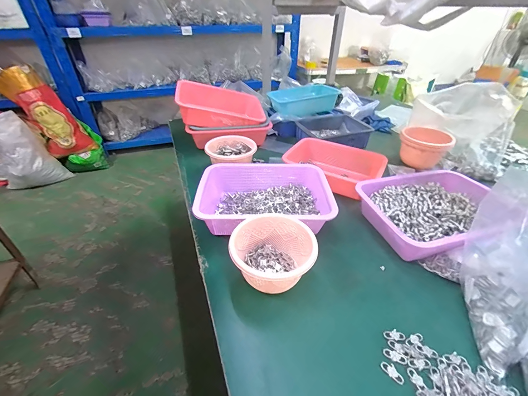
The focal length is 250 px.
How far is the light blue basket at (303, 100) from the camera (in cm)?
104.8
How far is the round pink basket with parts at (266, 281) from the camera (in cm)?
47.0
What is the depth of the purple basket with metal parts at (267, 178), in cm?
61.2
